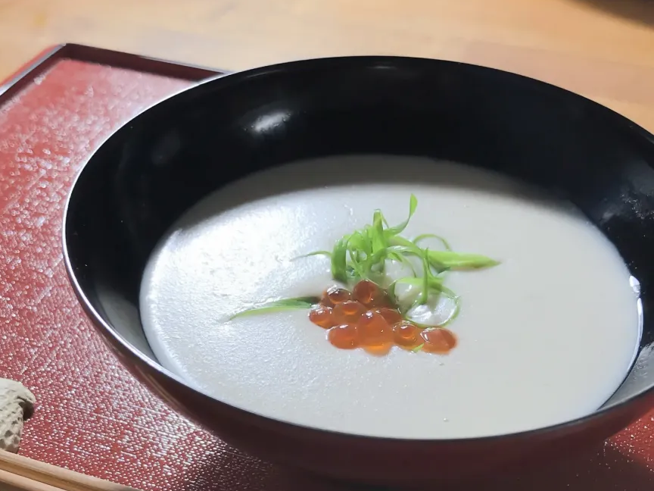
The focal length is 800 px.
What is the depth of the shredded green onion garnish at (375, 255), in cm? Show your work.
Edges: (231, 319), (497, 262)
Real size ≈ 6.3 cm
Size in pixels = √((497 − 231)² + (319 − 262)²) = 272 px
Distance = focal length × real size / size in pixels = 800 × 6.3 / 272 = 18.5 cm
